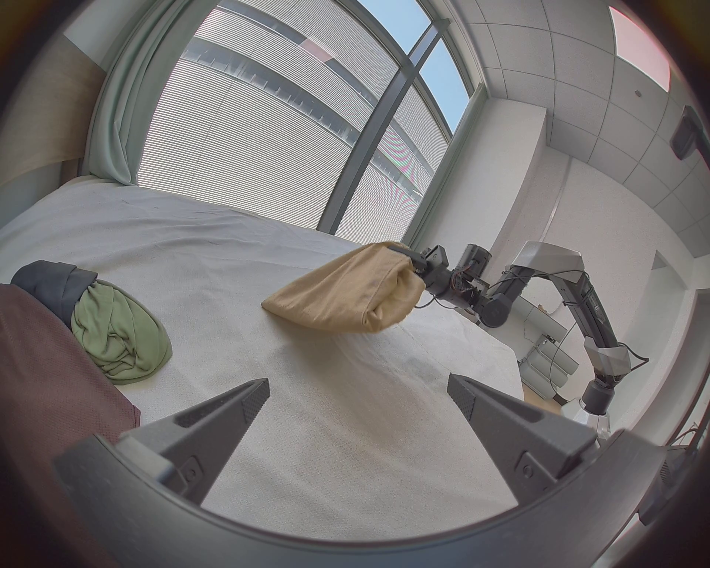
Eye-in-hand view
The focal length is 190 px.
depth check: point (493, 130) beyond point (238, 241)? (Y/N) Y
is point (315, 394) behind point (213, 288) depth-wise
(Y/N) N
Please tell me the depth of point (236, 342) as seen from the camera. Use centimeters. Round it. 23 cm
how much deeper in the frame is point (464, 123) than point (326, 432)
Use centimeters. Round it. 140 cm
Please compute the straight-line distance between point (315, 394) and point (464, 123). Use centimeters. Round it. 272 cm
what's the real distance point (238, 241) to point (493, 130)
Use centimeters. Round it. 274 cm
